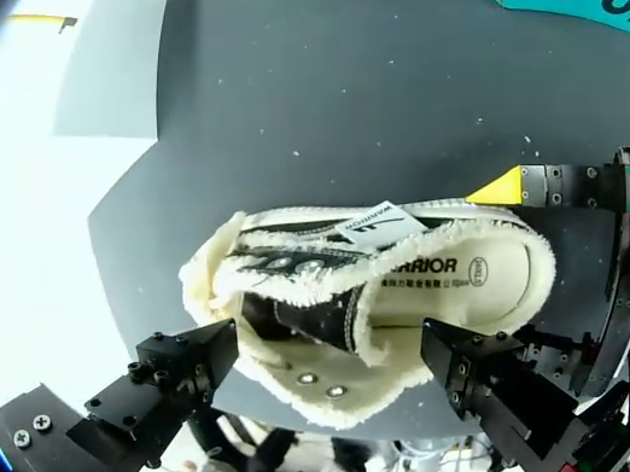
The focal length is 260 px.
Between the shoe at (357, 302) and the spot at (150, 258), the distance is 30.4 cm.
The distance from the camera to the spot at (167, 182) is 25.3 cm.
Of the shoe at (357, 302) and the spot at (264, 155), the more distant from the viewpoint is the spot at (264, 155).
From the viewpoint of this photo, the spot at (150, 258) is 29.3 cm away.
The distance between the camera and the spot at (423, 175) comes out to 15.3 cm.
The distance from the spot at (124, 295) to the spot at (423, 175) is 49.3 cm.
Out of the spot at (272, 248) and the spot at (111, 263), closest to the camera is the spot at (272, 248).
